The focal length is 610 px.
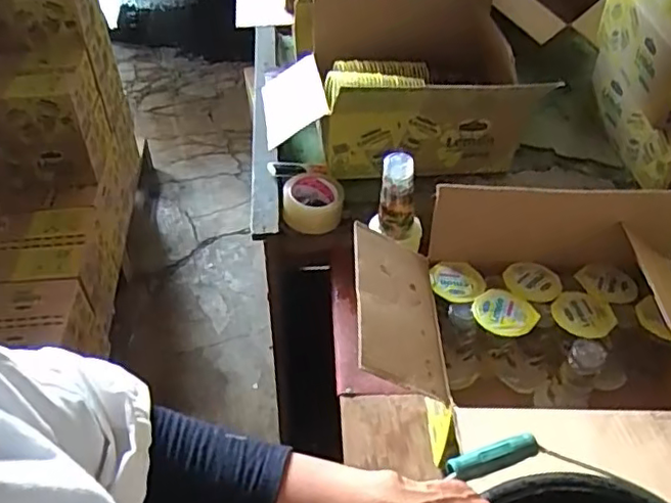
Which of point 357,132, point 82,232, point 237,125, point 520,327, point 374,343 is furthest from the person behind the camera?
point 237,125

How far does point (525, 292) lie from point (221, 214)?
1.415 meters

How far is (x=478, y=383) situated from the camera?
0.831 meters

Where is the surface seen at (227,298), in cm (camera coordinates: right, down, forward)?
(-31.8, 13.7, 179.8)

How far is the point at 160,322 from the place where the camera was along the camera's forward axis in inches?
68.01

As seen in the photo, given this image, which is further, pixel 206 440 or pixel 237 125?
pixel 237 125

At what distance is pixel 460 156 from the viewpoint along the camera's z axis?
3.459ft

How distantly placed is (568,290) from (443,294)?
16.2cm

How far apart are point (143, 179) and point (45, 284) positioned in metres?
0.800

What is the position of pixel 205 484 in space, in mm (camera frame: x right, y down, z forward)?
(-81, 144, 377)

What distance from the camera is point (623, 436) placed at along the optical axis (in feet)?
2.049

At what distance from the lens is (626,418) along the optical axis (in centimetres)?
64.2

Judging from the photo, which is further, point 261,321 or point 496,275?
point 261,321

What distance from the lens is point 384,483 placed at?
388 millimetres

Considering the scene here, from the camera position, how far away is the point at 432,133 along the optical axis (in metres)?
1.007

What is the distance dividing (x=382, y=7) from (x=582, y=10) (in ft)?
1.428

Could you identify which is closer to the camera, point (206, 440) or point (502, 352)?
point (206, 440)

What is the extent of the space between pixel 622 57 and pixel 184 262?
1.328 m

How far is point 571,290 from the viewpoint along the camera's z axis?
31.09 inches

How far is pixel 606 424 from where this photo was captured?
637 millimetres

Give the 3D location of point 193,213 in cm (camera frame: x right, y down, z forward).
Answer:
(-48.0, -13.0, 206.8)

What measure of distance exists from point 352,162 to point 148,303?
99.0 centimetres

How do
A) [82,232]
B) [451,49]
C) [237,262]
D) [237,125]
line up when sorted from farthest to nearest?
[237,125] > [237,262] > [82,232] > [451,49]
